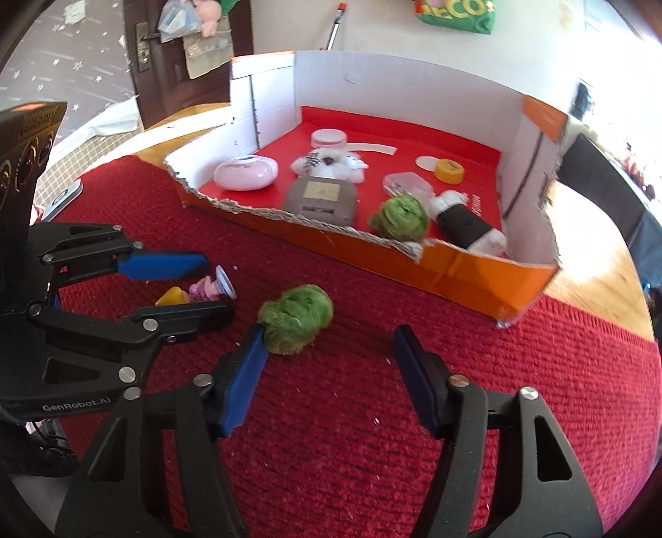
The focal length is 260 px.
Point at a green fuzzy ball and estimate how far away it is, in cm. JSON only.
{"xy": [296, 316], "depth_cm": 10.6}
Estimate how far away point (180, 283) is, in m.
0.147
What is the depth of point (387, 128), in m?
0.257
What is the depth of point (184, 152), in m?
0.176
